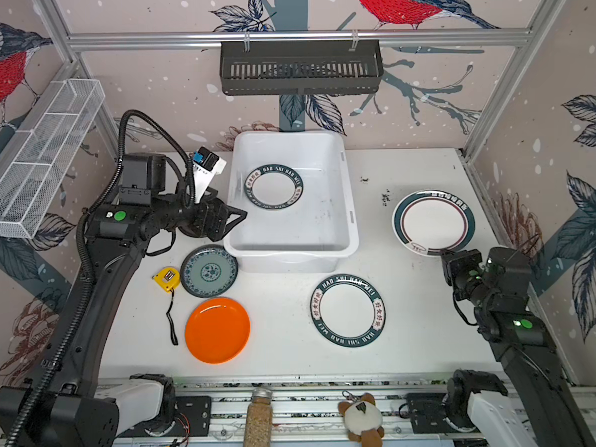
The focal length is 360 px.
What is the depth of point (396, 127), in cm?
120.5
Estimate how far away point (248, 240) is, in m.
1.017
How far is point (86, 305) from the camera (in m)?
0.432
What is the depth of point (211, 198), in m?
0.752
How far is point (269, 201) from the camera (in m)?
1.085
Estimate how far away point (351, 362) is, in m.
0.825
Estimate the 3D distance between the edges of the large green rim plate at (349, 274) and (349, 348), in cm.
17.5
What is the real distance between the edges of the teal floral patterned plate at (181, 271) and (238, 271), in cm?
15.0
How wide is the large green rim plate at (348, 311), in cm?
18.2
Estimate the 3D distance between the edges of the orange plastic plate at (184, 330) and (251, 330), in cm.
15.8
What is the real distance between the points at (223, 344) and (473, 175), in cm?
97.1
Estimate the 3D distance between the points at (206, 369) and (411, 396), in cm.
44.6
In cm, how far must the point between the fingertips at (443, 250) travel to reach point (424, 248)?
4.1
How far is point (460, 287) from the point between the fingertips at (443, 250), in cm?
12.4
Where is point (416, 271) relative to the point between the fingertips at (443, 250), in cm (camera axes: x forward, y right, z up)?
13.6, -1.0, -7.9
